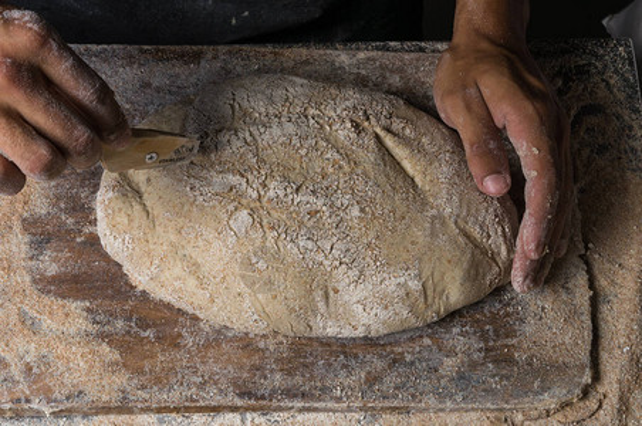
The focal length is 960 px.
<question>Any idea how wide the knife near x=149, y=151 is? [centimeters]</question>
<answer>2.4 cm</answer>
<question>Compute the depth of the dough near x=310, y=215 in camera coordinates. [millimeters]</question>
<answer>617 mm</answer>
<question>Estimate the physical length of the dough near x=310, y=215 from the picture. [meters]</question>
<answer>0.271 m</answer>
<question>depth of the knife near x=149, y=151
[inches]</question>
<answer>23.5 in</answer>
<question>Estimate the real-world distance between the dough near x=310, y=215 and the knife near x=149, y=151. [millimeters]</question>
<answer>109 mm</answer>
